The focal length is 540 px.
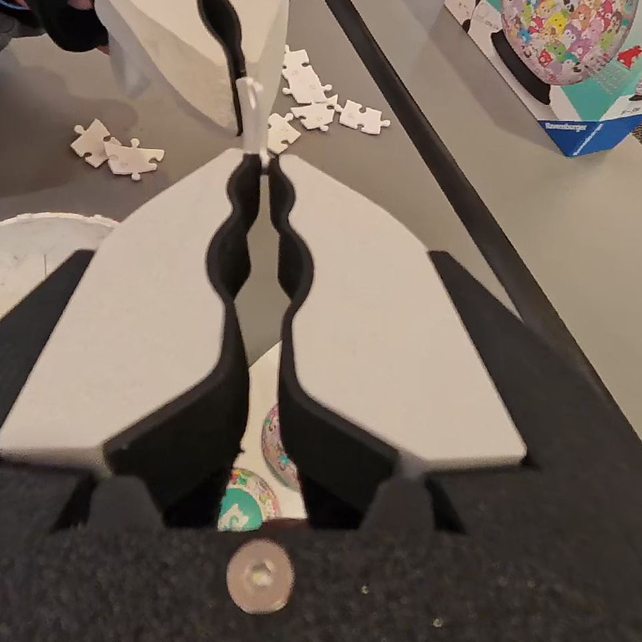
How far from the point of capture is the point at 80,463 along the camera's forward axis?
0.065m

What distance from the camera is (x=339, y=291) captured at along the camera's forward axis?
8.8 cm

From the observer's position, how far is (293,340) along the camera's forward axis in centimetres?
8.0

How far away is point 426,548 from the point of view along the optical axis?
0.192 feet

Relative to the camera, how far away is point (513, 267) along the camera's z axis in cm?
36.0

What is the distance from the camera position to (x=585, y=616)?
5.6cm

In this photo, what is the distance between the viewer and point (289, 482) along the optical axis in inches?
11.21

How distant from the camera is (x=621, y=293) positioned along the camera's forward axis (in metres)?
0.367

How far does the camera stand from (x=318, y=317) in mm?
84

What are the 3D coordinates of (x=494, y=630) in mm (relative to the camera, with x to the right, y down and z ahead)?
(14, 25, 55)

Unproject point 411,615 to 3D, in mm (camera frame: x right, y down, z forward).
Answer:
(7, 24, 55)
